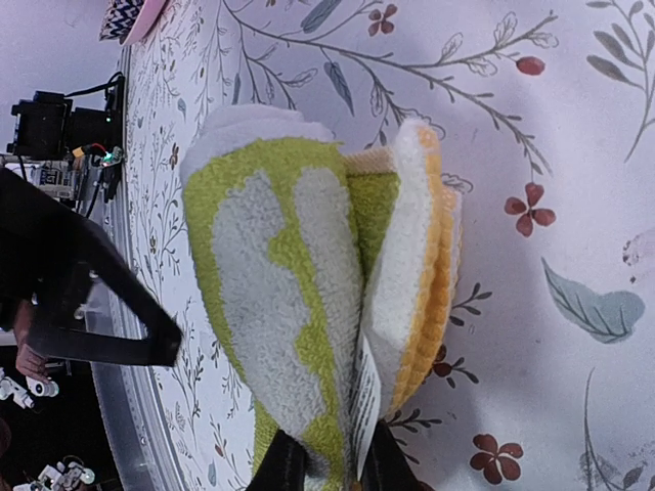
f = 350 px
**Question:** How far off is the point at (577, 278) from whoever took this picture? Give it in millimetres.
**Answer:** 67 mm

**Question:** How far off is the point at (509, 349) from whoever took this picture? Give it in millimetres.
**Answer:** 78 mm

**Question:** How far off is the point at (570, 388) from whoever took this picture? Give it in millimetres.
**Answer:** 66 mm

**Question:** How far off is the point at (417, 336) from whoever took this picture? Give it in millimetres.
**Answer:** 76 mm

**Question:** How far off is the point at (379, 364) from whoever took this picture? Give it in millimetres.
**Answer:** 75 mm

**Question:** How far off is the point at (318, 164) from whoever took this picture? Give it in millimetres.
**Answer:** 79 mm

